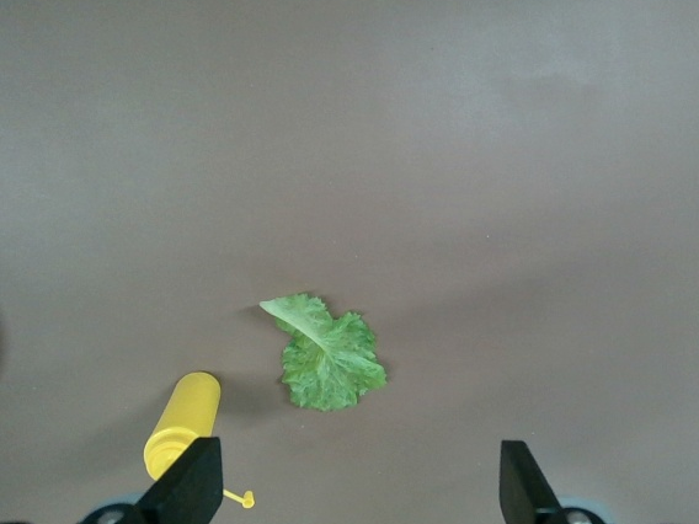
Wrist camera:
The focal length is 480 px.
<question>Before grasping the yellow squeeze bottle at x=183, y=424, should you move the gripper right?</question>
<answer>No.</answer>
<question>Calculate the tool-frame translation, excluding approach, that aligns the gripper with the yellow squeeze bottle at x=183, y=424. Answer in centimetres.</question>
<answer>16.9cm to the left / 9.2cm down.</answer>
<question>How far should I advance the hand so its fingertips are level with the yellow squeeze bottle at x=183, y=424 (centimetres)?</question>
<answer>About 23.3cm.</answer>
